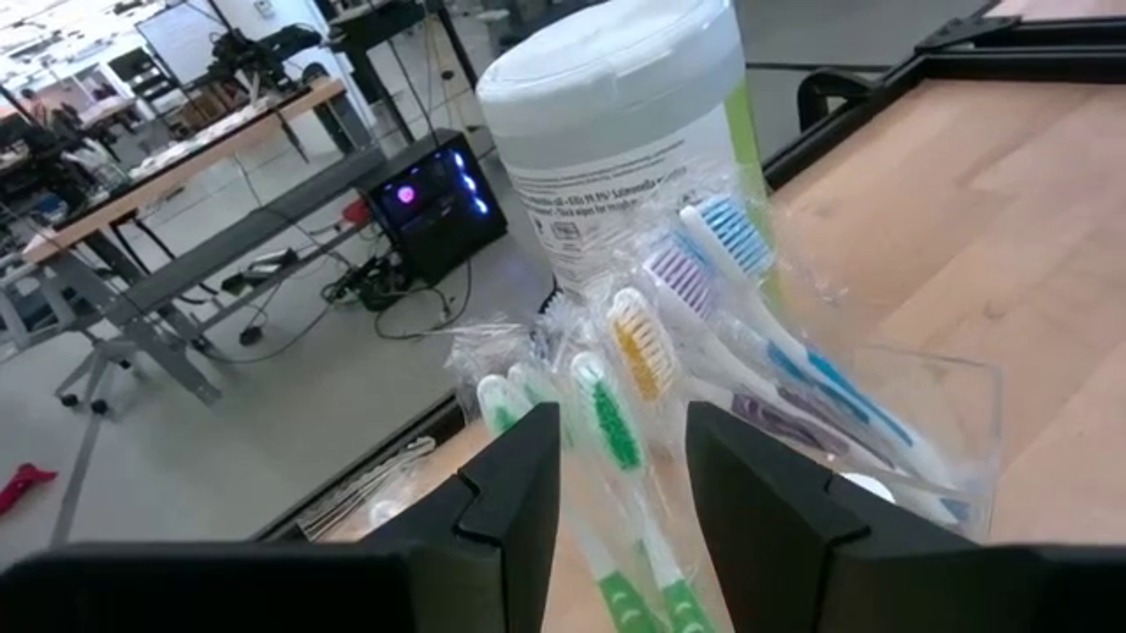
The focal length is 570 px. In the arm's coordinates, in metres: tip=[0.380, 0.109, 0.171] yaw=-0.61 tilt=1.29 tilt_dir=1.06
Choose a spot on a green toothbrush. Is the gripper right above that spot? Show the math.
Green toothbrush: at (611, 428)
Spot straight below the gripper: below the image
Gap right in the image ~ -0.007 m
Gap up in the image ~ 0.020 m
Image right, in the arm's axes = (cos(yaw), sin(yaw)) = (cos(-0.61), sin(-0.61)) = (0.820, -0.573)
Image up, in the arm's axes = (-sin(yaw), cos(yaw)) = (0.573, 0.820)
Move = gap right * image right + gap up * image up = -0.007 * (0.820, -0.573) + 0.020 * (0.573, 0.820) = (0.006, 0.020) m
Target = tip + move = (0.380, 0.109) + (0.006, 0.020) = (0.386, 0.129) m
Distance to move = sqrt(0.006**2 + 0.020**2) = 0.021 m
Lined up (within 0.02 m)? 0.021 >= 0.02, so no
